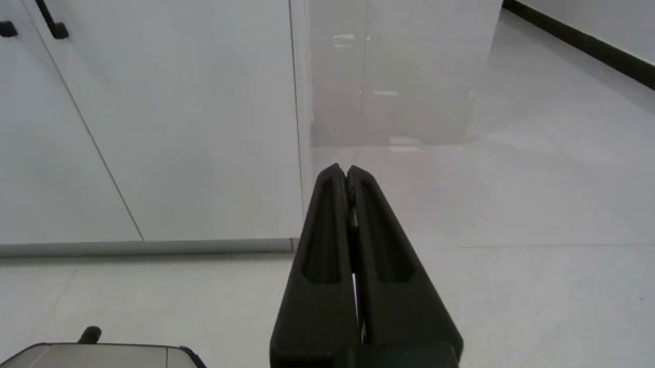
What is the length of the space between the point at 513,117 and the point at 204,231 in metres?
1.243

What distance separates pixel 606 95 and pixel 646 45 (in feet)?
1.165

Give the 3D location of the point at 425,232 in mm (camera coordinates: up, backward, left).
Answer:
(-136, -968, -269)

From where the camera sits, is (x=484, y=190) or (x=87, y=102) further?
(x=484, y=190)

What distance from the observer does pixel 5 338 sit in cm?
75.3

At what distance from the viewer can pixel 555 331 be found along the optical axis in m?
0.758

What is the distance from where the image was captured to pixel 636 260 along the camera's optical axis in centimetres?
89.9

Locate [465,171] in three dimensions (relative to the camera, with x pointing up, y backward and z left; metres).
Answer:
(0.039, -1.164, -0.454)

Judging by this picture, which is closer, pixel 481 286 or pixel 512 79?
pixel 481 286

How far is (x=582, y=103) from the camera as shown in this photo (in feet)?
4.874

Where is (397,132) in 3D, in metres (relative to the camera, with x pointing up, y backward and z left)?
(0.190, -1.327, -0.263)

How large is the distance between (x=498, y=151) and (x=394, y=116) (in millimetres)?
386

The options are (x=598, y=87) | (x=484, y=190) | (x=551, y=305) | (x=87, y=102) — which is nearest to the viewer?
(x=87, y=102)

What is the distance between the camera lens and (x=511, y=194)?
1.085 metres

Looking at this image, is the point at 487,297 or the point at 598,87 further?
the point at 598,87

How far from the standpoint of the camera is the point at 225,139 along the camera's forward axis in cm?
64.7

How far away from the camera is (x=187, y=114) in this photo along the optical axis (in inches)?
24.26

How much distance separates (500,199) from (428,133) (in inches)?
15.26

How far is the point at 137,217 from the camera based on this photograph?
78.3cm

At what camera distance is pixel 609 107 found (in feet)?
4.797

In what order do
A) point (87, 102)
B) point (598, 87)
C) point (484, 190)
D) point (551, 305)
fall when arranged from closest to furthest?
point (87, 102), point (551, 305), point (484, 190), point (598, 87)

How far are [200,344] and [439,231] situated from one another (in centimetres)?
65.9

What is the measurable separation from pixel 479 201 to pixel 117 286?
1016 mm
